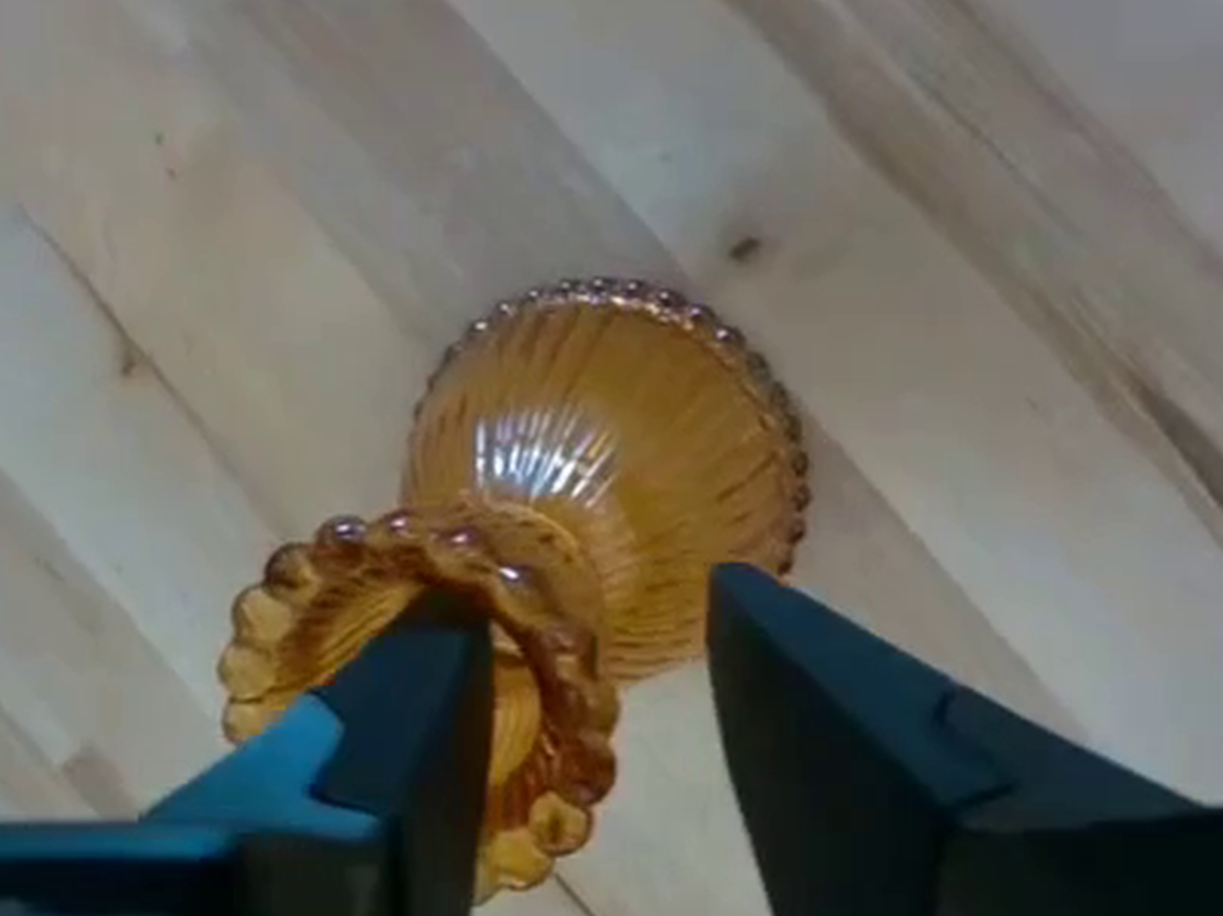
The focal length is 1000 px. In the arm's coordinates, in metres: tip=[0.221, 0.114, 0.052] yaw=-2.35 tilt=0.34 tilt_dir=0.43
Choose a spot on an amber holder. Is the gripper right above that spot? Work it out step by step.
Amber holder: at (609, 465)
Where the gripper would land: (621, 615)
Offset right in the image: about -0.008 m
Offset up in the image: about 0.011 m
Image right, in the arm's axes = (cos(yaw), sin(yaw)) = (cos(-2.35), sin(-2.35)) = (-0.703, -0.711)
Image up, in the arm's axes = (-sin(yaw), cos(yaw)) = (0.711, -0.703)
Move = offset right * image right + offset up * image up = -0.008 * (-0.703, -0.711) + 0.011 * (0.711, -0.703) = (0.013, -0.002) m
New position = tip + move = (0.221, 0.114) + (0.013, -0.002) = (0.234, 0.112) m
Length of the move = sqrt(0.013^2 + (-0.002)^2) = 0.013 m
Lined up (within 0.02 m)? 0.013 < 0.02, so yes
